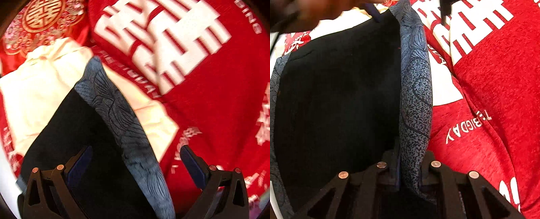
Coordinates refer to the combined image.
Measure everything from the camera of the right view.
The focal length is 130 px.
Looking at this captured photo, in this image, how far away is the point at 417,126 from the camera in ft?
0.282

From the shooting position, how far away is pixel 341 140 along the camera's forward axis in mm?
117

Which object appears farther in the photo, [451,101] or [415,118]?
[451,101]

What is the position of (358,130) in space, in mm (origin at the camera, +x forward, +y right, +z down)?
(130, -51, 23)

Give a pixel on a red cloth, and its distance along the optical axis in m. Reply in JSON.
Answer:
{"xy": [512, 92], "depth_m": 0.229}

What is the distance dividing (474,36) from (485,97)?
17.9 centimetres

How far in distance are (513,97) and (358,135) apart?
0.346 m

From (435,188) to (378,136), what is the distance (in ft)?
0.294

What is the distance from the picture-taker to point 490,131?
0.276 meters

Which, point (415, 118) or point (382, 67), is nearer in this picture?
point (415, 118)

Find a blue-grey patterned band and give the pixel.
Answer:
(415, 96)

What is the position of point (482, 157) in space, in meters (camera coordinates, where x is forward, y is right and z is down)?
(0.223, 0.171, 0.107)

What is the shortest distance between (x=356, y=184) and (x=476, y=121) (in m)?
0.321

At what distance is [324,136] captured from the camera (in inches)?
4.30

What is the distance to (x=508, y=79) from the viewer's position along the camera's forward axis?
0.234 meters

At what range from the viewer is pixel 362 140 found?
0.128 meters

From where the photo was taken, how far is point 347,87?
0.140m

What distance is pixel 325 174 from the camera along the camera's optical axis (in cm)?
9.6

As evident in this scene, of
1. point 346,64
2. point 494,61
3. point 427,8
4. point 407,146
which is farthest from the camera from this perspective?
point 427,8
